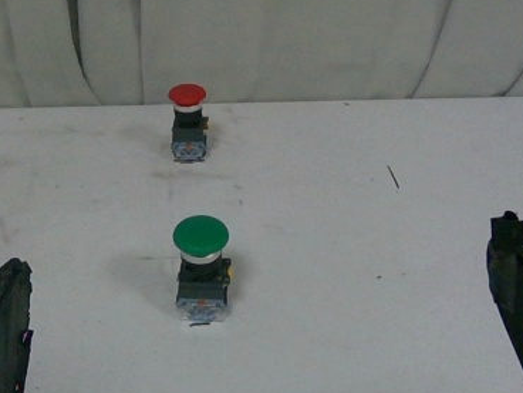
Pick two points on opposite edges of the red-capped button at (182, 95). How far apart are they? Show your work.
True size ≈ 3.6 cm
Edge pixels: (169, 95), (205, 95)
Apparent size = 205 - 169 = 36 px
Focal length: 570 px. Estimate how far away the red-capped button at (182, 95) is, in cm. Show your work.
Depth = focal length × true size / apparent size = 570 × 3.6 / 36 = 57.0 cm
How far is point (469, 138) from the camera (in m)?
0.619
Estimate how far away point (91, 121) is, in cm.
67.7
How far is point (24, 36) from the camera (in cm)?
63.5
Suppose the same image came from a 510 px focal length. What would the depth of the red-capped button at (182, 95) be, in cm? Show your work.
Depth = focal length × true size / apparent size = 510 × 3.6 / 36 = 51.0 cm
